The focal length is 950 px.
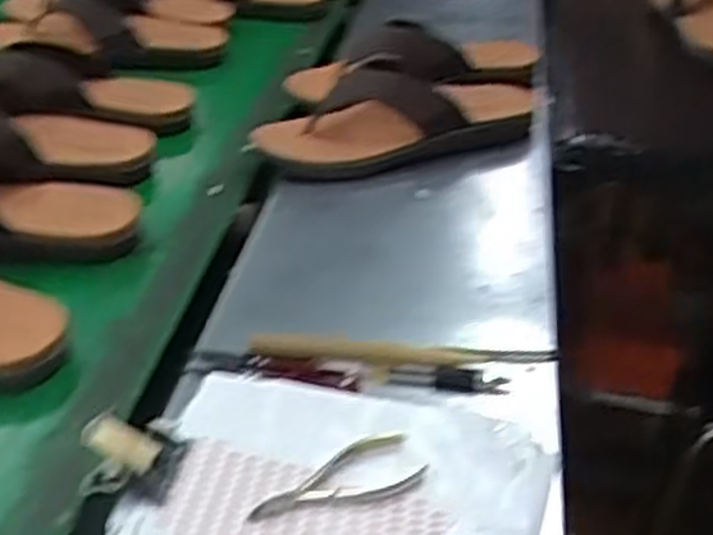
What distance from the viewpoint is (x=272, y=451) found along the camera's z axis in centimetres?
56.2

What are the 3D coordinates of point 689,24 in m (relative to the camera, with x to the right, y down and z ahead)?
(0.374, -0.273, 1.066)

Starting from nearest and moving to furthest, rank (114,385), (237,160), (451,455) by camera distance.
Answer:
(451,455)
(114,385)
(237,160)

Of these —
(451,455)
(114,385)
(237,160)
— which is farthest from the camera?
(237,160)

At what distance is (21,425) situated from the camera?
62.4 centimetres

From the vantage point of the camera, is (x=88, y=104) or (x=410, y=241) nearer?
(x=410, y=241)

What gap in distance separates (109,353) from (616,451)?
0.944 metres

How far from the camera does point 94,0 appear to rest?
1173 mm

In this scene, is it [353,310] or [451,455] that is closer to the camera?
[451,455]

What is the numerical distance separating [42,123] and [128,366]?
1.054ft

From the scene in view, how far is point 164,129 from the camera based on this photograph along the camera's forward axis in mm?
973

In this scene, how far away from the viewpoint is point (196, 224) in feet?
2.688

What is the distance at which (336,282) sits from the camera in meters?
0.765

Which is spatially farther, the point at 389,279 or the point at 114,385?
the point at 389,279

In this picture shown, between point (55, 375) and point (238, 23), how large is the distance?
0.692 meters

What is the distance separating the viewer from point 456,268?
0.803 metres

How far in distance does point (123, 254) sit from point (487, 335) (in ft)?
1.031

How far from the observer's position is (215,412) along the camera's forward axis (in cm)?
58.2

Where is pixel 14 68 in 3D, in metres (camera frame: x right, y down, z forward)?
(-0.342, -0.199, 0.951)

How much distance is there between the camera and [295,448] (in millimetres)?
565

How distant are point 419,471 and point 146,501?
0.505 ft

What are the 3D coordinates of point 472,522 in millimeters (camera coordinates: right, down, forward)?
(64, 140, 520)

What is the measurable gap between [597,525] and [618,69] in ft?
2.240
